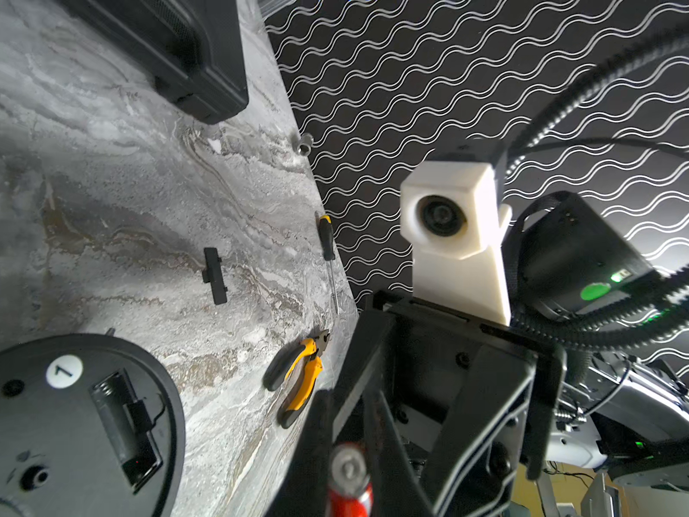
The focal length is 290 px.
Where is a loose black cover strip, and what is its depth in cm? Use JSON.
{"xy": [215, 281], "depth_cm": 29.6}
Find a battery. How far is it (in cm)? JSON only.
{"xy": [350, 484], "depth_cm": 7.7}
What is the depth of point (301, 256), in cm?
49.5
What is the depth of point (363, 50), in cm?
62.9
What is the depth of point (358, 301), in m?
0.72
